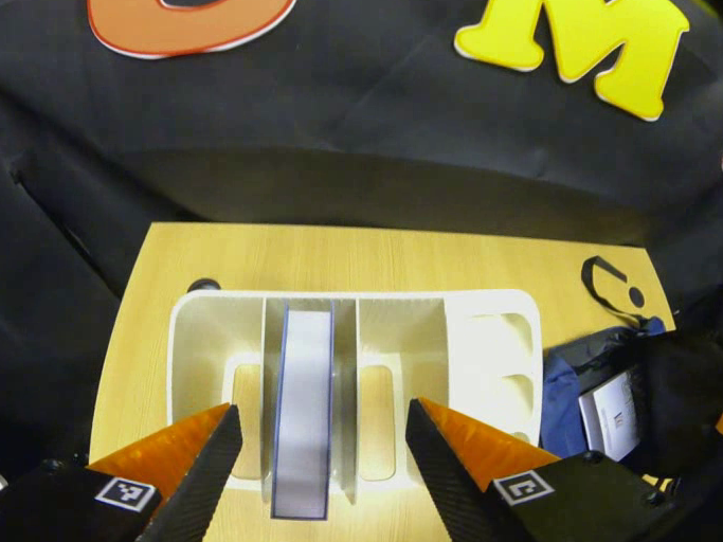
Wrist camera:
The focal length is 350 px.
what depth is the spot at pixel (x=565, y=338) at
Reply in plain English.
I'd say 49.5 cm.
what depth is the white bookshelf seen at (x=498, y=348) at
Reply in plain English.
I'd say 29.8 cm.
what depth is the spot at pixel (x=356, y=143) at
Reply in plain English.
I'd say 42.0 cm.
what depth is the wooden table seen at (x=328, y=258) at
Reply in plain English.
I'd say 52.9 cm.
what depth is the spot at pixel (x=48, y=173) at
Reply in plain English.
I'd say 38.6 cm.
